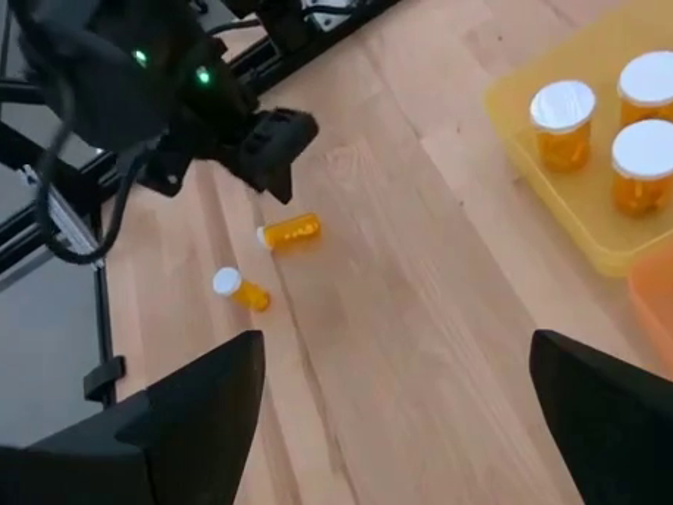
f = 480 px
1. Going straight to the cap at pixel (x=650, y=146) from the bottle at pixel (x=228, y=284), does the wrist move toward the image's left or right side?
right
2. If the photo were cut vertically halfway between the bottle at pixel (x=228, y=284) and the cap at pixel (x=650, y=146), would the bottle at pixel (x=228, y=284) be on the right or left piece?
left
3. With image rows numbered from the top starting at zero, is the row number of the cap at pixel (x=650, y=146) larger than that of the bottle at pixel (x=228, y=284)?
no
